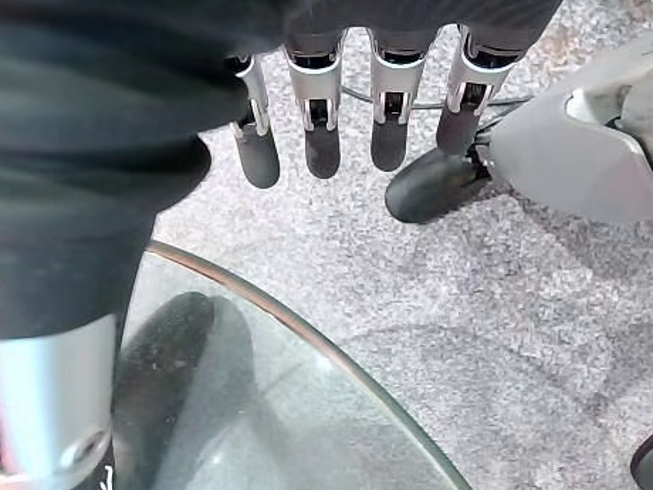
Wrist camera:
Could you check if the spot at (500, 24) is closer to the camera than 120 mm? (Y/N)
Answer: Y
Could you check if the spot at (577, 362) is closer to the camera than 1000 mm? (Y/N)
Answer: Y
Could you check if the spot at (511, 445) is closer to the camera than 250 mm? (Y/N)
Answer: N
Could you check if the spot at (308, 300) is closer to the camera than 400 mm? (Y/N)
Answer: N
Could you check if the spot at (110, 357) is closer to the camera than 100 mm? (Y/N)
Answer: Y
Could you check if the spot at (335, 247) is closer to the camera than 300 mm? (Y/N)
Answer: N
